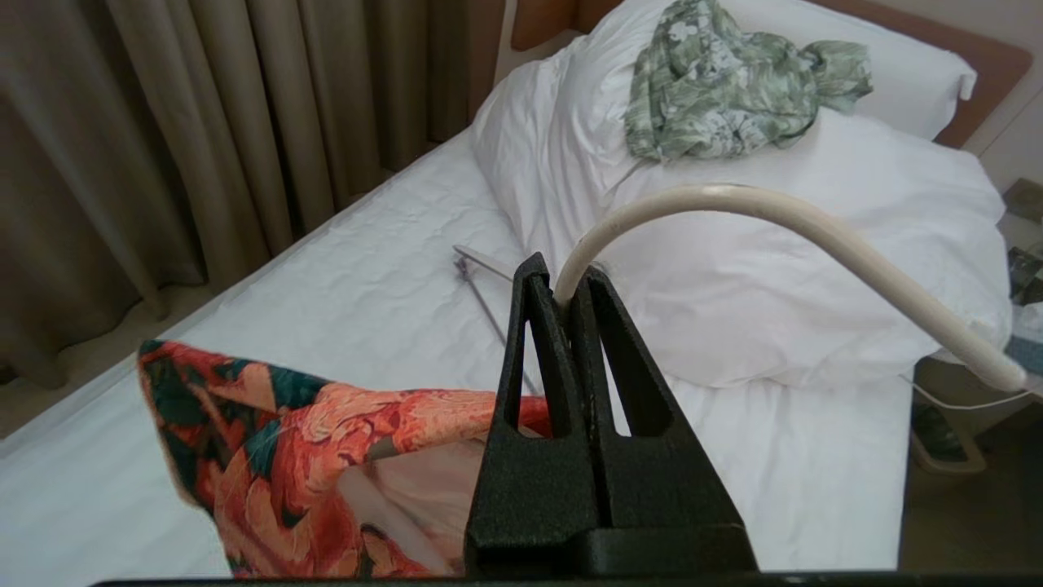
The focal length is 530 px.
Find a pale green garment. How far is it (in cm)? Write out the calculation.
Pixel: (733, 90)
Edges: (631, 81), (871, 81)
Size in the image = 871 - 631 = 240 px
Real size: about 41.9 cm
Distance from the camera = focal length * real size / size in the image = 530 * 41.9 / 240 = 92.5 cm
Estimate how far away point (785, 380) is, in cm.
96.3
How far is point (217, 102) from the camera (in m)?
1.358
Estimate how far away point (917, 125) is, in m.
1.139
